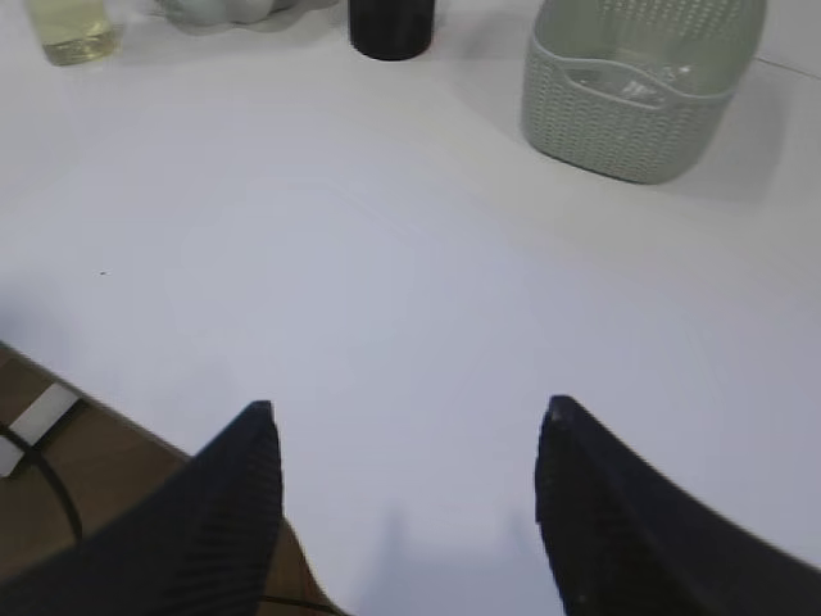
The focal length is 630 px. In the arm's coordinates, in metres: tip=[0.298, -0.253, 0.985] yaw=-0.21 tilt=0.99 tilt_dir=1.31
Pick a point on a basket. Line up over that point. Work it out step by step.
Basket: at (640, 122)
Spot straight below the gripper: (370, 581)
Gap right in the image ~ 0.181 m
Gap up in the image ~ 0.282 m
Image right, in the arm's axes = (cos(yaw), sin(yaw)) = (cos(-0.21), sin(-0.21)) = (0.978, -0.208)
Image up, in the arm's axes = (-sin(yaw), cos(yaw)) = (0.208, 0.978)
Move = gap right * image right + gap up * image up = 0.181 * (0.978, -0.208) + 0.282 * (0.208, 0.978) = (0.236, 0.238) m
Target = tip + move = (0.298, -0.253) + (0.236, 0.238) = (0.534, -0.015) m
Length of the move = sqrt(0.236**2 + 0.238**2) = 0.335 m
Lined up before the move (within 0.02 m)? 0.335 >= 0.02, so no
